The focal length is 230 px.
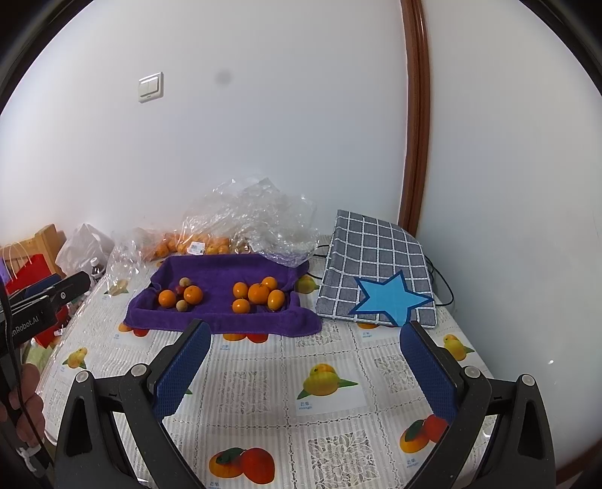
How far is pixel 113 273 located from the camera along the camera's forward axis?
0.462 meters

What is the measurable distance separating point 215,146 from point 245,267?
1.193 ft

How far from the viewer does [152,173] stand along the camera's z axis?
0.583m

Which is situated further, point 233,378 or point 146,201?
point 146,201

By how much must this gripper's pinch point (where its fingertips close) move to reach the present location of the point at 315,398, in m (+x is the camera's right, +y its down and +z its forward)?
(0.014, 0.163, 0.154)

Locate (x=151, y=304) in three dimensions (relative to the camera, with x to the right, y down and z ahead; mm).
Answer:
(-328, 103, 408)

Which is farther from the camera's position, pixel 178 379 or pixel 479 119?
pixel 479 119

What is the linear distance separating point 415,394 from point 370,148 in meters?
0.642

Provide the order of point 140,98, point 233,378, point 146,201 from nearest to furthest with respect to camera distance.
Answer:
1. point 233,378
2. point 140,98
3. point 146,201

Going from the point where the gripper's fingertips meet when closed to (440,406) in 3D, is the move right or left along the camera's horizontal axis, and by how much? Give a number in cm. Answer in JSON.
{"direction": "right", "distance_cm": 5.0}

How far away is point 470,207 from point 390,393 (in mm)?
445

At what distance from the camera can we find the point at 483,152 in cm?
36.1

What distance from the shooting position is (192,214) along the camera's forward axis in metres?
0.621

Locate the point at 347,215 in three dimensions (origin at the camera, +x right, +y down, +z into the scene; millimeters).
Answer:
(115, -111, 614)

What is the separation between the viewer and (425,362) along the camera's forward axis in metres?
0.081

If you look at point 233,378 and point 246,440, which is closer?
point 246,440

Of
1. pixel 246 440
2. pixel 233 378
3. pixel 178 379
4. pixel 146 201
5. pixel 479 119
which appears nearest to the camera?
pixel 178 379

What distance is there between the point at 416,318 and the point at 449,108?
53.9 cm

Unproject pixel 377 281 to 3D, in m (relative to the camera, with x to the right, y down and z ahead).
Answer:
(0.155, 0.053, 0.483)

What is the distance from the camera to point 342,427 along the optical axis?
0.241m

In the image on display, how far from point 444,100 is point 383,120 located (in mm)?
203

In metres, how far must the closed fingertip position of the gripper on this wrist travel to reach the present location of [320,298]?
0.315

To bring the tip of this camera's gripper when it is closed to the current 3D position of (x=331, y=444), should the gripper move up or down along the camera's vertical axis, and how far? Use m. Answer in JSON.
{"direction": "down", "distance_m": 0.200}

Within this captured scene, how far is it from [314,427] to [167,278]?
0.459 meters

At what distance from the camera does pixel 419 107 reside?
1.722 feet

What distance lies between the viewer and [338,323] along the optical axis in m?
0.411

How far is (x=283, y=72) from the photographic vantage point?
1.616ft
